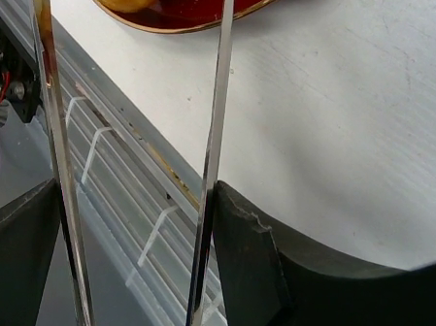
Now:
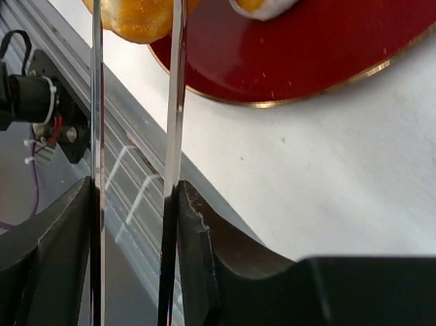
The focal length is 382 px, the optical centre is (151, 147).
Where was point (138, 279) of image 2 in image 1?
[99, 243]
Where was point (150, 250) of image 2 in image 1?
[106, 210]
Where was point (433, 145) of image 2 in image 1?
[407, 56]
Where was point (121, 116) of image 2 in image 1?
[67, 65]
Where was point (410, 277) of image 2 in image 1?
on the gripper
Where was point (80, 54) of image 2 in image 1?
out of view
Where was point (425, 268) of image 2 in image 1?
on the gripper
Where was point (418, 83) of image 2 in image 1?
out of view
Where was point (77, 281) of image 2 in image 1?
on the gripper
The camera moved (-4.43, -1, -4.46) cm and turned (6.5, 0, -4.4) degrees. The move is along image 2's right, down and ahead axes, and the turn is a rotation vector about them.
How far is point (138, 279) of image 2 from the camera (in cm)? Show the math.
Match in image 1: (99, 243)
Lens distortion: small
With the camera's turn undone = (99, 243) rotated by (-6.5, 0, 4.4) degrees = (88, 286)
Parallax in x = 88 - 138 = -50 px
Pixels from centre = 88 - 151 = -63 px
Depth = (focal length * move right - pixels from centre * move ahead) / parallax = (382 * (-4.43) - (-63) * (-4.46)) / (-50) = (-1692.26 - 280.98) / (-50) = -1973.24 / (-50) = 39.5 cm
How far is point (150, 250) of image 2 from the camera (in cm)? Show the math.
Match in image 1: (106, 210)
Lens distortion: small
With the camera's turn undone = (106, 210) rotated by (-6.5, 0, 4.4) degrees = (98, 252)
Parallax in x = 98 - 150 = -52 px
Pixels from centre = 98 - 151 = -53 px
Depth = (focal length * move right - pixels from centre * move ahead) / parallax = (382 * (-4.43) - (-53) * (-4.46)) / (-52) = (-1692.26 - 236.38) / (-52) = -1928.64 / (-52) = 37.1 cm
